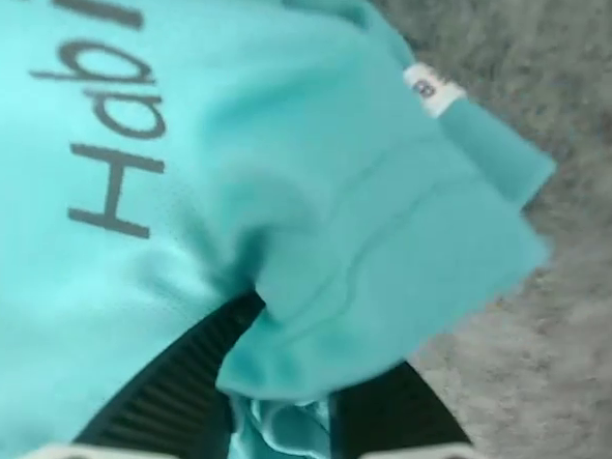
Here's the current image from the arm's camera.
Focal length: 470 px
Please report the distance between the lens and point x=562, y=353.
The camera is 0.129 m from point x=562, y=353.

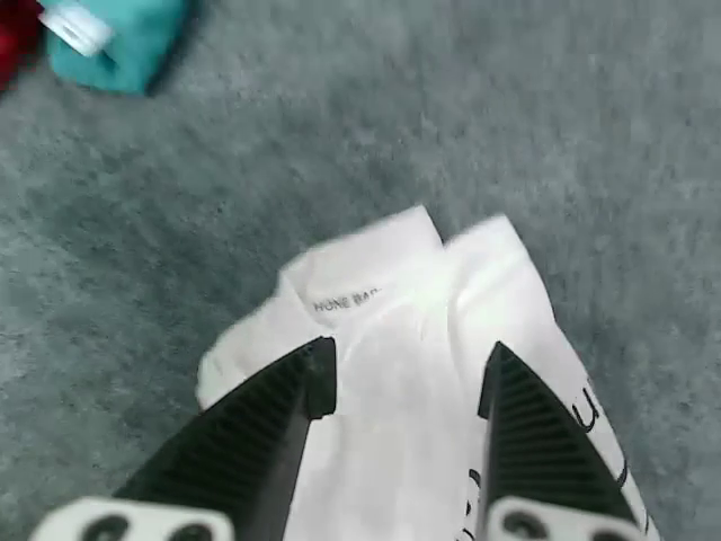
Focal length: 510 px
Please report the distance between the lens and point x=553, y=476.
The camera is 0.085 m from point x=553, y=476.

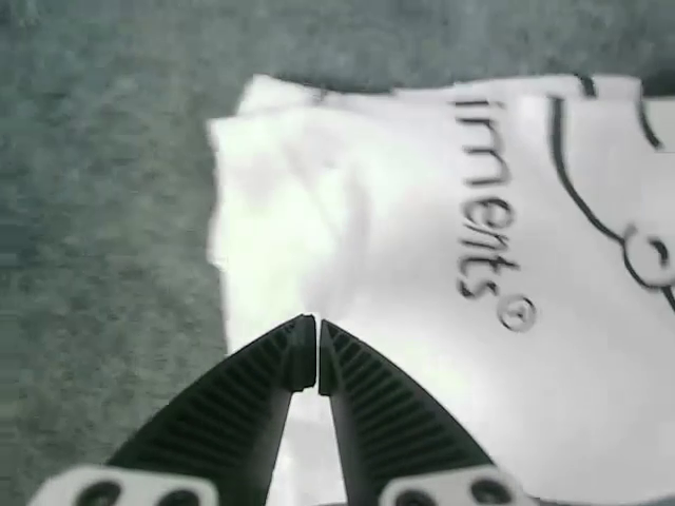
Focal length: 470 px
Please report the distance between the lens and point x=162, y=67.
The camera is 0.149 m from point x=162, y=67.

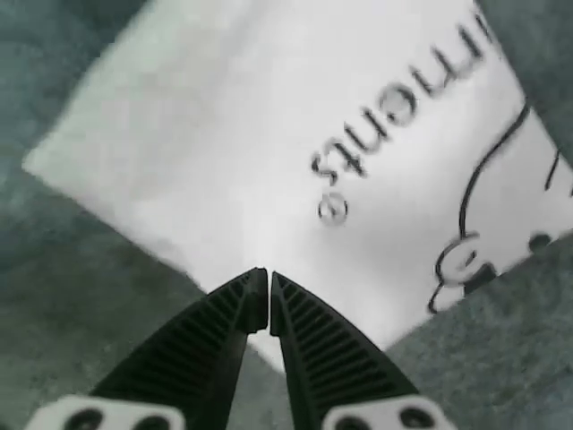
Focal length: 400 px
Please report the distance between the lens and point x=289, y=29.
The camera is 0.153 m from point x=289, y=29.

